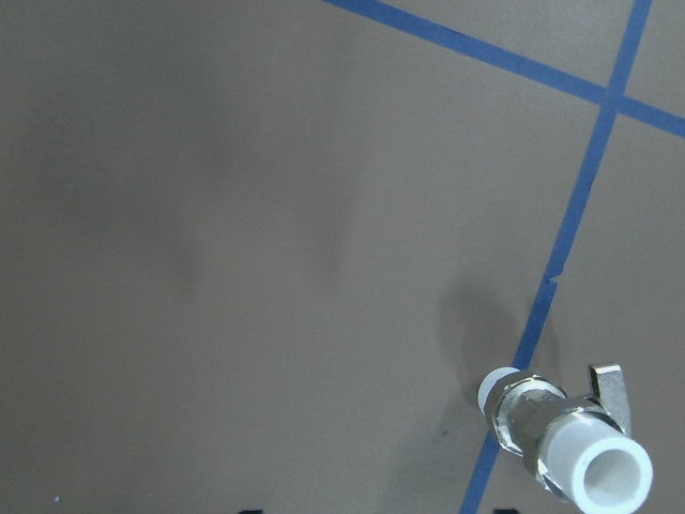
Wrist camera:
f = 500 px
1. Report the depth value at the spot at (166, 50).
around 25.5cm
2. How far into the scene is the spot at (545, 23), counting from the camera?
around 27.0cm
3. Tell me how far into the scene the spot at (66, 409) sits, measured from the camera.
around 26.5cm
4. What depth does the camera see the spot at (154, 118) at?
around 25.7cm
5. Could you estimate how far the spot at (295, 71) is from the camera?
around 26.1cm
